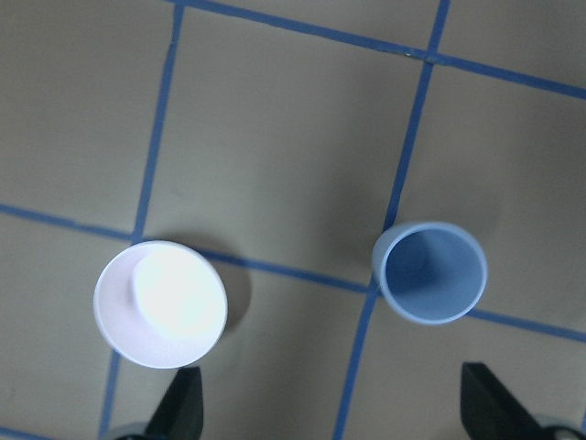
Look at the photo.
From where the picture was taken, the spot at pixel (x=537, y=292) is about 0.428 m away.
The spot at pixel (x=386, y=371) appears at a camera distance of 0.443 m.
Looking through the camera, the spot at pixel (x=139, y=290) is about 0.431 m away.
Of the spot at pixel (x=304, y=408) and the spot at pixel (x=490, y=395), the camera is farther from the spot at pixel (x=304, y=408).
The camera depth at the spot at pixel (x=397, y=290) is 0.422 m.
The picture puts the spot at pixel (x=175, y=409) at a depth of 0.118 m.
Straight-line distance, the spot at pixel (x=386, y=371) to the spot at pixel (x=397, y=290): 0.092 m.
